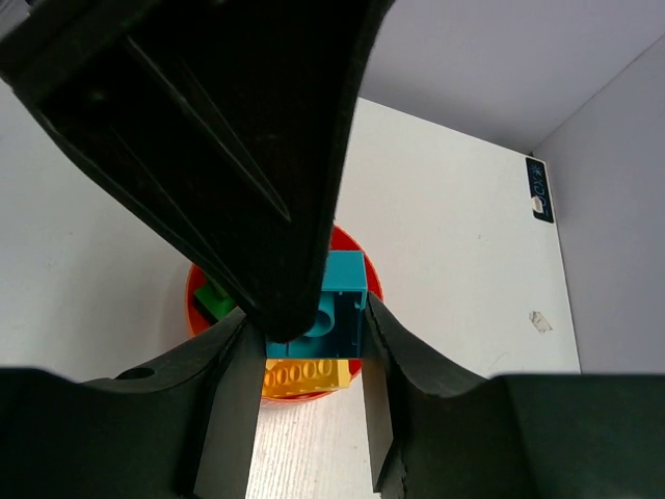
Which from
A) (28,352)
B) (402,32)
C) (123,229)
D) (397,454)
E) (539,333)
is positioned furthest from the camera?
(402,32)

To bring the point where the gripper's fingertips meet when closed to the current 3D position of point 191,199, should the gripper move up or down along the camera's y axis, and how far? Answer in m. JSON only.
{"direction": "up", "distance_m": 0.029}

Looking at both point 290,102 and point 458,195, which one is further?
point 458,195

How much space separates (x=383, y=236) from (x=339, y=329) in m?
0.351

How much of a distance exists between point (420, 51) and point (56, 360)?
0.527m

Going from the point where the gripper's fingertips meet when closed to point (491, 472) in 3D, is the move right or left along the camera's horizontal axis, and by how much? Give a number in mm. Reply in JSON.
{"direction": "right", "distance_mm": 22}

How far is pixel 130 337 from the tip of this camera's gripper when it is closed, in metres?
0.258

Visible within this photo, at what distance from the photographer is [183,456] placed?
0.207 feet

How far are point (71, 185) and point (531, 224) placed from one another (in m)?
0.546

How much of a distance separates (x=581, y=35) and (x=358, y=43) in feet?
1.843

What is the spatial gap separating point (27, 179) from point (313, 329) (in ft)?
1.254

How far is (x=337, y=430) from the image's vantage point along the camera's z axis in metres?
0.361

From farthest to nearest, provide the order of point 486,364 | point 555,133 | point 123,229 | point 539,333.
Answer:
1. point 555,133
2. point 539,333
3. point 486,364
4. point 123,229

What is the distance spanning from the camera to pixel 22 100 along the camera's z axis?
7.1cm

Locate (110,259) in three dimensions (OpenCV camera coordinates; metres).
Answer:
(-0.199, 0.003, 0.362)

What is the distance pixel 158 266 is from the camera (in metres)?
0.373

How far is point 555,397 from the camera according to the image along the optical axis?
0.032 m

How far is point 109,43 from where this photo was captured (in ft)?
0.219

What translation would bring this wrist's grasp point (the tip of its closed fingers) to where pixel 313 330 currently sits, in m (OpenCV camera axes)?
(0.001, 0.005, -0.030)

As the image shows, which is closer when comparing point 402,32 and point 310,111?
point 310,111

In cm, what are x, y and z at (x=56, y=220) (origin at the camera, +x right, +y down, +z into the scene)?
(-24.8, -3.1, 36.2)

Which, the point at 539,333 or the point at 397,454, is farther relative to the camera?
the point at 539,333

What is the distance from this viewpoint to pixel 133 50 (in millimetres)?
69

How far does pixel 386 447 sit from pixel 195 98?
0.080 meters

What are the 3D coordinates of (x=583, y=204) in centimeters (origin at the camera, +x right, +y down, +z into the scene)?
(33.3, -6.8, 53.5)

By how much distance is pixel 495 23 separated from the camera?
488mm

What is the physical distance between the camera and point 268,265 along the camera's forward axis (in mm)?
99
